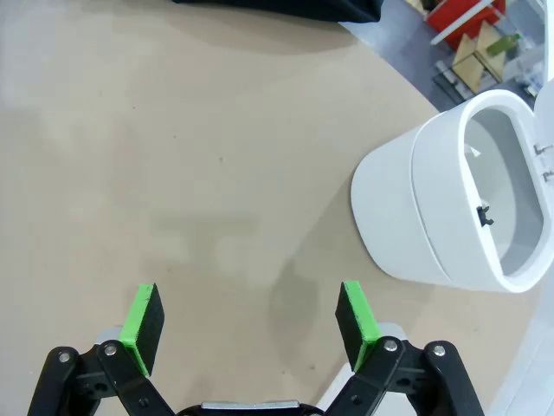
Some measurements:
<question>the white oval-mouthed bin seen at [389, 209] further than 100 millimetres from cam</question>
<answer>yes</answer>
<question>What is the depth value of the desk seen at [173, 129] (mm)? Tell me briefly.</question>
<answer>About 244 millimetres.</answer>
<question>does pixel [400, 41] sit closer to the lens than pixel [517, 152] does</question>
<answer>no</answer>
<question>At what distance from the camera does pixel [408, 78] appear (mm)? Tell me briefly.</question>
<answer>Somewhere near 1441 millimetres.</answer>
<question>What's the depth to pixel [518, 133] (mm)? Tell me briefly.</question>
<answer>That's 191 millimetres.</answer>
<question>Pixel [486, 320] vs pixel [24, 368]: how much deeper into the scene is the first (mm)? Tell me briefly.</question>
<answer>By about 121 millimetres.</answer>
